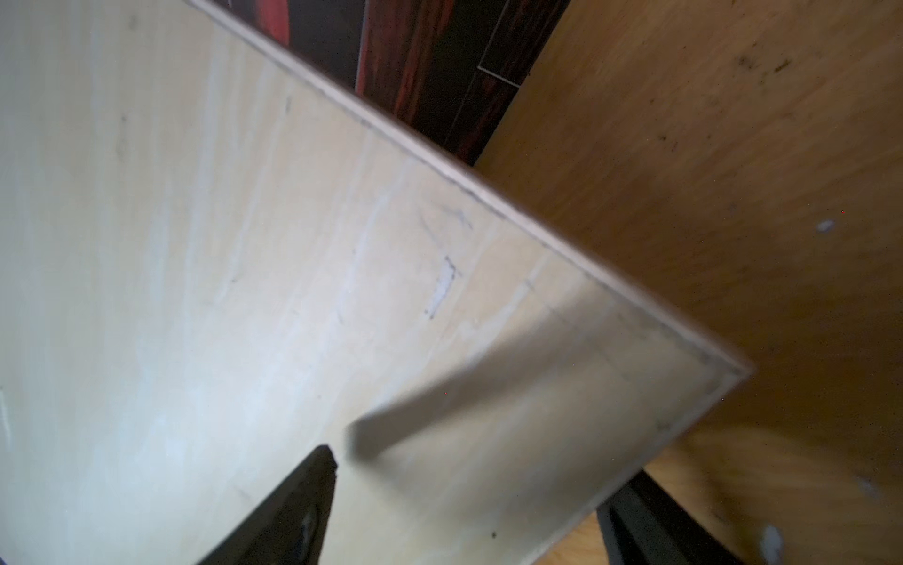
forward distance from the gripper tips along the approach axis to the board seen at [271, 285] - 0.9 inches
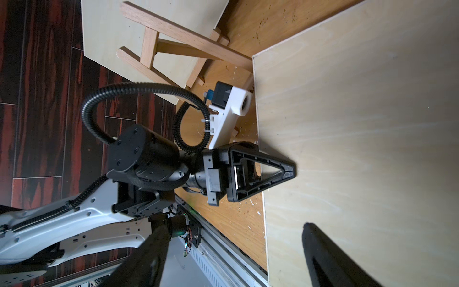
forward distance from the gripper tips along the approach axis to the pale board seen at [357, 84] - 3.9 inches
